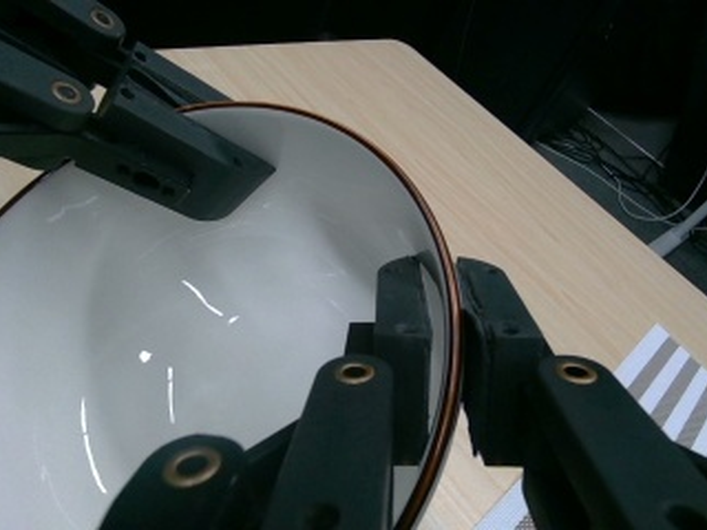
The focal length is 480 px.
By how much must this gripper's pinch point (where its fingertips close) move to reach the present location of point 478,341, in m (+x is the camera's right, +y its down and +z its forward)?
(0.001, 0.006, -0.038)

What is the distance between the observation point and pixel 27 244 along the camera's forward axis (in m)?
0.104

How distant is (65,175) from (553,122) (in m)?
2.027

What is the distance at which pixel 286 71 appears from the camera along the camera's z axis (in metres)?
0.479

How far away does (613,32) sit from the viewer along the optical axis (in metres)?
1.516

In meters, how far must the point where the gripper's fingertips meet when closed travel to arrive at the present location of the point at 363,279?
0.028

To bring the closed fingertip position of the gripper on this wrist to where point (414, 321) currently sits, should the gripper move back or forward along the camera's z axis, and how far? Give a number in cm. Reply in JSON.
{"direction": "back", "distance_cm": 3.5}

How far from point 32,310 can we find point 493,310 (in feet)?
0.315

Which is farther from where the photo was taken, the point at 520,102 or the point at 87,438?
the point at 520,102

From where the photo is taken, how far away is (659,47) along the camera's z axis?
1859 mm

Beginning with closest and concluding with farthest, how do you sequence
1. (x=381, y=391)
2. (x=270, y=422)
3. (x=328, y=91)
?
(x=381, y=391) → (x=270, y=422) → (x=328, y=91)

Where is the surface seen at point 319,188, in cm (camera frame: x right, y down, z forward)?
(-0.8, -1.8, 11.3)

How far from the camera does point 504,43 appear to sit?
154.8 centimetres

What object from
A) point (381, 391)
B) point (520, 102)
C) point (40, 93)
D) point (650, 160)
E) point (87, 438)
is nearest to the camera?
point (381, 391)

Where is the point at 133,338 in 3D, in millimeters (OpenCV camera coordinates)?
(-59, 20, 136)

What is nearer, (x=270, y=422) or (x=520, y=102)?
(x=270, y=422)

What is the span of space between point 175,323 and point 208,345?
0.038 ft

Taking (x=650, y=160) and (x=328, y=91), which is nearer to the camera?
(x=328, y=91)

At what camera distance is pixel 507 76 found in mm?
1609

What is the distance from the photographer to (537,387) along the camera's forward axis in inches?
2.55

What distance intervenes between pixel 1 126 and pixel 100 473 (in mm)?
80

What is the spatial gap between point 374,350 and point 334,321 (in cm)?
7.1

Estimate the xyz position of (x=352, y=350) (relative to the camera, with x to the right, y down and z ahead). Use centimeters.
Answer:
(0.0, 1.4, 7.8)

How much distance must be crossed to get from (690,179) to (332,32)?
1.552 metres

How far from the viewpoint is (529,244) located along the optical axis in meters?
0.419

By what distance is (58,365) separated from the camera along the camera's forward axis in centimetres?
11.6

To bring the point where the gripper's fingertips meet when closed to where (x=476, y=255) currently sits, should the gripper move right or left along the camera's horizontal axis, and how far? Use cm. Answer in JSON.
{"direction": "right", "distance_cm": 8.2}
